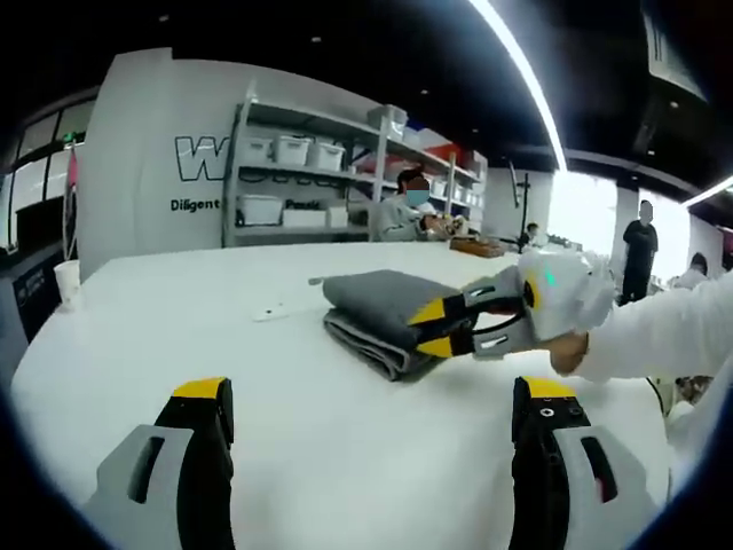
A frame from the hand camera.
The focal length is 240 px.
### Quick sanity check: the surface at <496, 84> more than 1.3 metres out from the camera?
yes

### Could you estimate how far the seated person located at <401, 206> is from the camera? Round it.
1.7 metres

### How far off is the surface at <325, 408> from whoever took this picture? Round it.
0.2 metres

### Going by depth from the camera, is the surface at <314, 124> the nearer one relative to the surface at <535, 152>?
yes

